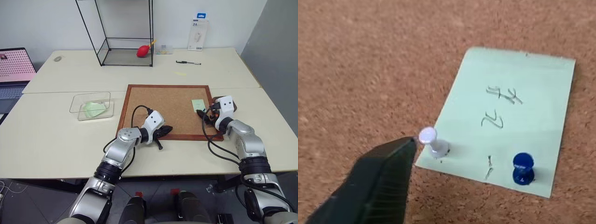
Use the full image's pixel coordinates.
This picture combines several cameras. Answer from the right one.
Is the green note at (511, 115) small enough across to fit a 70 millimeters opening? (Y/N)

Y

What's the distance to the blue pushpin at (523, 168) from the camera position?

Approximately 103 millimeters

For this image, determine the depth of the green note at (511, 115).

Approximately 131 millimeters

